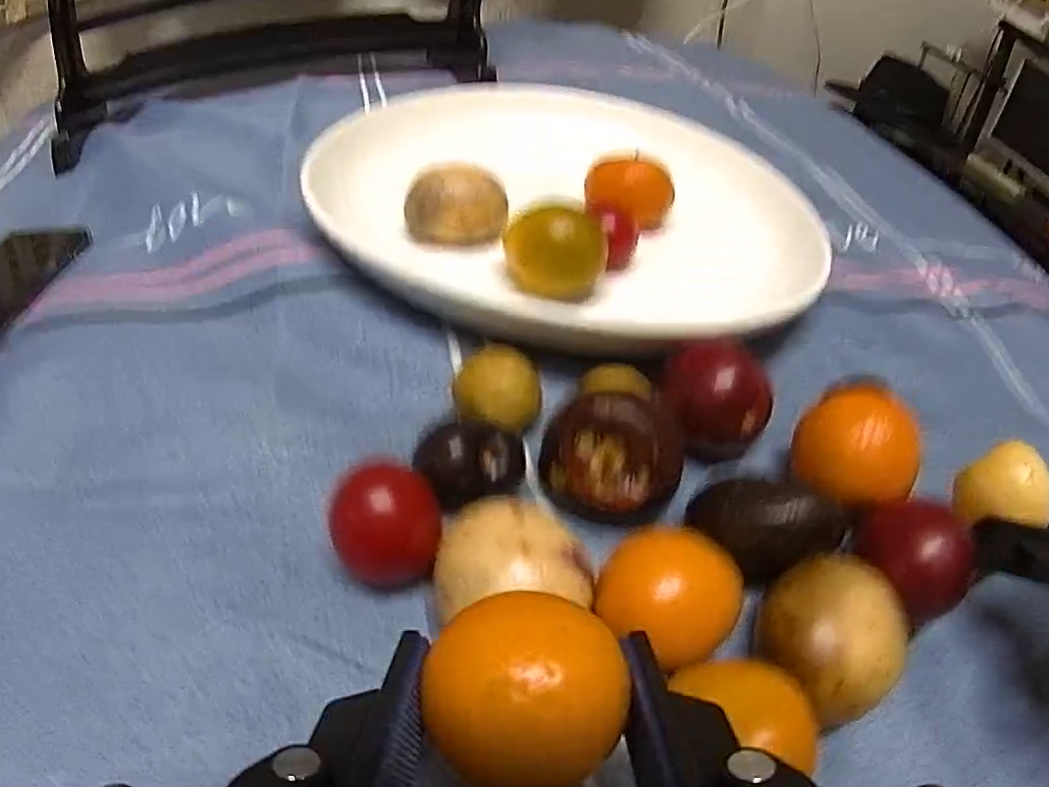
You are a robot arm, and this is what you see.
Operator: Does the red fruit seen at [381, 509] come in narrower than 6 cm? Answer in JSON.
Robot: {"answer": true}
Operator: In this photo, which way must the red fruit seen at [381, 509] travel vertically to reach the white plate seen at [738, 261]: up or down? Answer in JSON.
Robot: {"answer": "up"}
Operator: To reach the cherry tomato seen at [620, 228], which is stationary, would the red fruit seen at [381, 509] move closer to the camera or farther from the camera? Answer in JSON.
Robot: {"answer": "farther"}
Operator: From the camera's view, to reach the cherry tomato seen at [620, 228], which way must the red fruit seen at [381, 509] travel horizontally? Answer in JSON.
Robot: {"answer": "right"}
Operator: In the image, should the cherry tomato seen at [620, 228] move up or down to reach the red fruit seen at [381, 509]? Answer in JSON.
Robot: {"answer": "down"}
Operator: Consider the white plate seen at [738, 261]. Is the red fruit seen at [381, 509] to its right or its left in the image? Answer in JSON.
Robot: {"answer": "left"}
